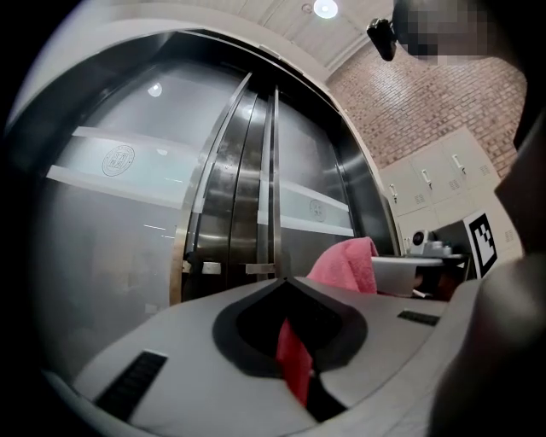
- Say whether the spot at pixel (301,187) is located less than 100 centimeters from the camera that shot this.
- yes
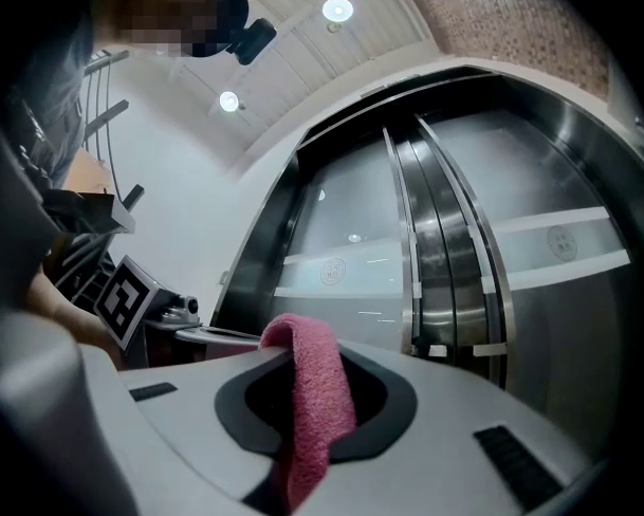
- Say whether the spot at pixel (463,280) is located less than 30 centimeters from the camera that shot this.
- no
